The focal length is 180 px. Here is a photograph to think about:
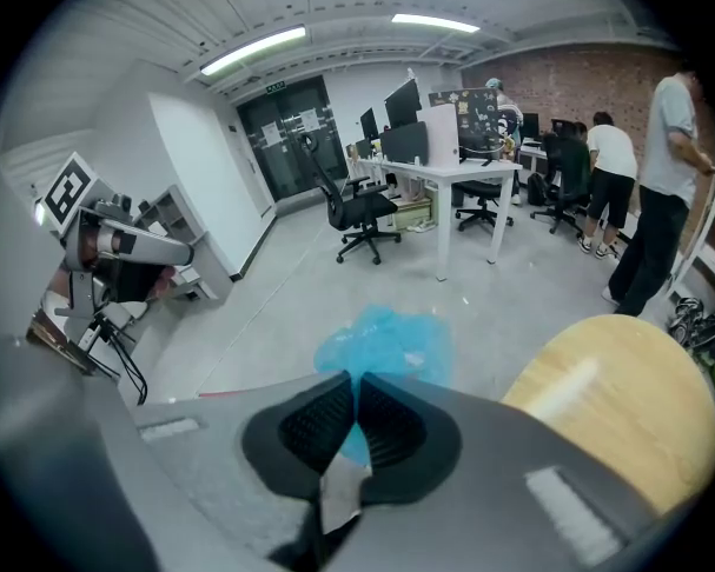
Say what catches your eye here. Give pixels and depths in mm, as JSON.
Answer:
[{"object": "blue bag", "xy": [386, 341], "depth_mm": 110}]

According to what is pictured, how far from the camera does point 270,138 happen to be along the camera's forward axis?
9.434 feet

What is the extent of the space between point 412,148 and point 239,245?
226.8 cm

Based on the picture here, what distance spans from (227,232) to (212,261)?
477mm

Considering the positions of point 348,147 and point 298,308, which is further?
point 348,147

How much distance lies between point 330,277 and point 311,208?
2537 mm

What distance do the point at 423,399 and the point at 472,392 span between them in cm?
93.2

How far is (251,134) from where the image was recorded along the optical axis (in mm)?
2711

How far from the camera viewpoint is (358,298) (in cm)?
132.5

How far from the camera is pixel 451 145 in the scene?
2.231 ft

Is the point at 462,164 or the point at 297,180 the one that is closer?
the point at 462,164

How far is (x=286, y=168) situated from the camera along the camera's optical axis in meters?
3.35

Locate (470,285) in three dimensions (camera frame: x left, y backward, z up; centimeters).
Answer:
(-81.1, -115.5, 0.2)

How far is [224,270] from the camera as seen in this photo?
5.957ft

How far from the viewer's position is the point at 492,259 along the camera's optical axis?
1.21 m

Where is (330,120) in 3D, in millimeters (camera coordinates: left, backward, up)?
(557, -2866, 3446)

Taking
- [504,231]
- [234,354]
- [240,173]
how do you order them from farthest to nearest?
[240,173] > [504,231] > [234,354]

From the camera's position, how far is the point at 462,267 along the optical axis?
1.30 metres
